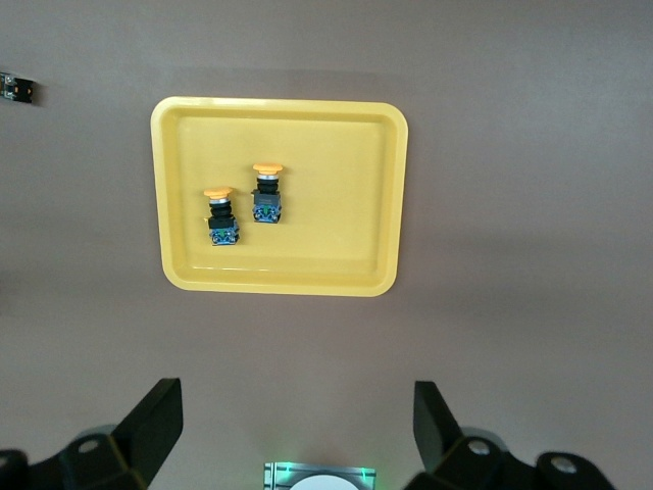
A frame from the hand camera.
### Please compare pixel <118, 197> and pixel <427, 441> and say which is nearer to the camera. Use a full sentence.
Of pixel <118, 197> and pixel <427, 441>, the lower depth value goes to pixel <427, 441>.

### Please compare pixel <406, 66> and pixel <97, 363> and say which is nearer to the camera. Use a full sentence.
Of pixel <406, 66> and pixel <97, 363>, the lower depth value goes to pixel <406, 66>.

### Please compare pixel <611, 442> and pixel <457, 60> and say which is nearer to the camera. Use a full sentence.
Of pixel <611, 442> and pixel <457, 60>, the lower depth value goes to pixel <457, 60>.

